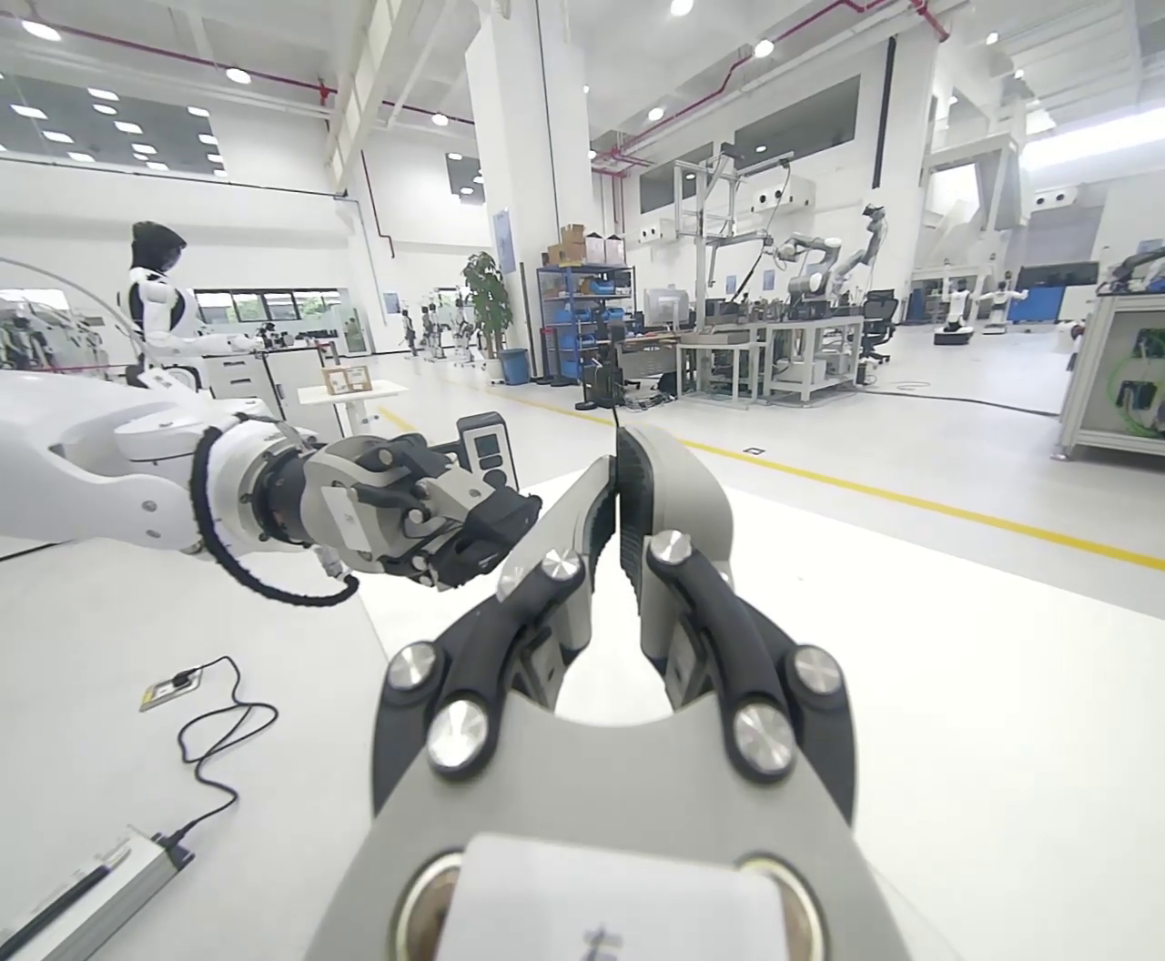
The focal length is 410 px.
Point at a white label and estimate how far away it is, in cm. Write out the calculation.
Pixel: (523, 899)
Edges: (454, 897), (779, 897)
Size in pixels = 779 - 454 = 325 px
Physical size ≈ 3.5 cm
Distance from the camera = focal length × physical size / size in pixels = 410 × 3.5 / 325 = 4.4 cm
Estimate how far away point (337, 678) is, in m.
1.25
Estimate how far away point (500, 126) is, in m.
4.30
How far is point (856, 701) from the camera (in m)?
0.34
